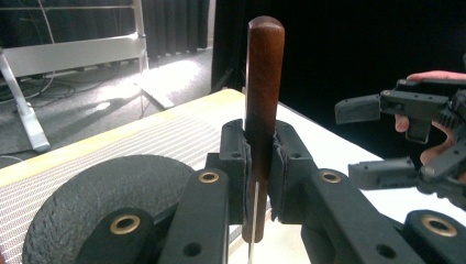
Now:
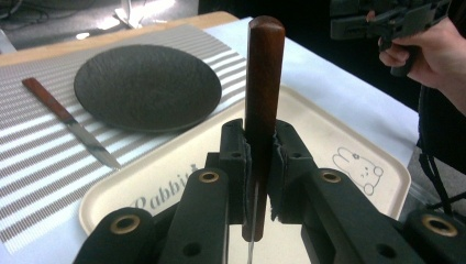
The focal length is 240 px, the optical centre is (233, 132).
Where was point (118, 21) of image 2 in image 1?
[138, 89]
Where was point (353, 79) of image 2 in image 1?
hidden
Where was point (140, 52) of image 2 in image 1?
[123, 167]
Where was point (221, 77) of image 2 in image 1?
hidden
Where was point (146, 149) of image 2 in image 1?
out of view
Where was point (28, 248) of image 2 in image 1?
out of view
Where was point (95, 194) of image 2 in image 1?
out of view
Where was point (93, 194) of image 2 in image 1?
out of view
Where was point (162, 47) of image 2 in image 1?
[150, 157]
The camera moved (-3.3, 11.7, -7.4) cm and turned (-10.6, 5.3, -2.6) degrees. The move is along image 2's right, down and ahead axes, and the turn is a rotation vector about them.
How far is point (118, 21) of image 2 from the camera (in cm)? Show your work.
Match in image 1: (138, 89)
Lens distortion: small
Corrected for the turn = (138, 89) rotated by (10.6, -5.3, 2.6) degrees = (108, 33)
Shift in y = 33 - 21 = 12 px
Pixels from centre = 33 - 132 = -99 px
Depth = (focal length × move down - pixels from centre × move ahead) / shift = (240 × 11.7 - (-99) × (-7.4)) / 12 = (2808 - 732.6) / 12 = 2075.4 / 12 = 173.0 cm
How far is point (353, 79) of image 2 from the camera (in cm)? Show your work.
Match in image 1: hidden, so can't triangulate
Depth by eye ≈ 55.4 cm
